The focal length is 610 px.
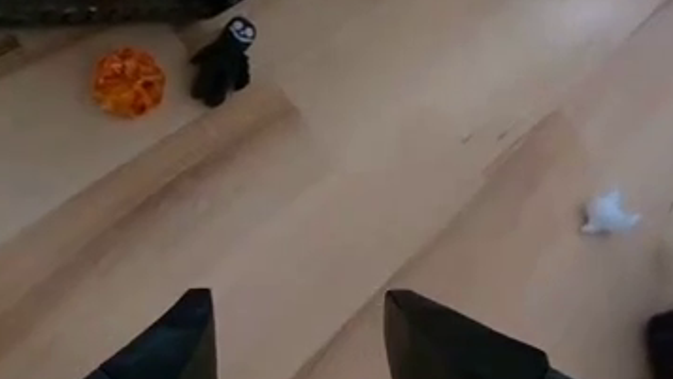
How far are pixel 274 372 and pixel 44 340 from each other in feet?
0.253

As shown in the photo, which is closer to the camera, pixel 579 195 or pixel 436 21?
pixel 436 21

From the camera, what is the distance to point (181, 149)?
0.208 m

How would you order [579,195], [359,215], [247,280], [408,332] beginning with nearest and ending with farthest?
[408,332]
[247,280]
[359,215]
[579,195]

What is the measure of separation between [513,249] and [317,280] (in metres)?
0.106

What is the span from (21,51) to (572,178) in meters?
0.261

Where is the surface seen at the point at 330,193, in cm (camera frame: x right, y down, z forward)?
(-0.3, 0.2, 23.9)

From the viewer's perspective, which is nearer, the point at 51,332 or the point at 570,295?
the point at 51,332

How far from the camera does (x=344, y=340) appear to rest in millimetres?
226

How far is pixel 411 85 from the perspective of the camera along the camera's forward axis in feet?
0.913

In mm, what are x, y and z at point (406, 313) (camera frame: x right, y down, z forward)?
(10, 19, 95)

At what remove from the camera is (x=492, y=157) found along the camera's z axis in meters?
0.295

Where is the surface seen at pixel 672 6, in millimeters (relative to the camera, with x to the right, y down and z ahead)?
(214, -117, 426)

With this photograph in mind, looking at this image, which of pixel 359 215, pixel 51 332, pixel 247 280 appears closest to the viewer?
pixel 51 332

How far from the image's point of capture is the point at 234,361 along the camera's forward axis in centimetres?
20.0

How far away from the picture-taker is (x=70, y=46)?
19.5 cm

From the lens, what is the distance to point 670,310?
34.1cm

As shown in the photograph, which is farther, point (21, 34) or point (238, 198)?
point (238, 198)

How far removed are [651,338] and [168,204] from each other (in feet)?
0.816

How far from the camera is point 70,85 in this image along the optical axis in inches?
7.55

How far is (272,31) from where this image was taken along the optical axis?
24.3 centimetres

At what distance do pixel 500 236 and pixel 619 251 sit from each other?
8.4cm

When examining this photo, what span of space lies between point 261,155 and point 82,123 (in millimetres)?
65
